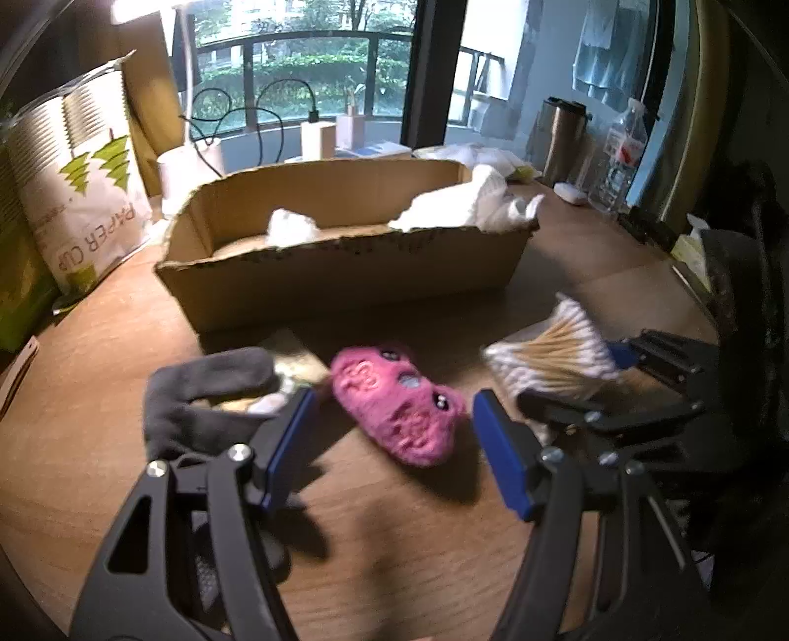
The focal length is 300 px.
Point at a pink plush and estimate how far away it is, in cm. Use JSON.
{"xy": [409, 414], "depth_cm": 13.6}
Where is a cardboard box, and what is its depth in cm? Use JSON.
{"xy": [228, 281], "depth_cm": 15.4}
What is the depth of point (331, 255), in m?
0.163
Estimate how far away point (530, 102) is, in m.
1.626
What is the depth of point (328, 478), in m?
0.137
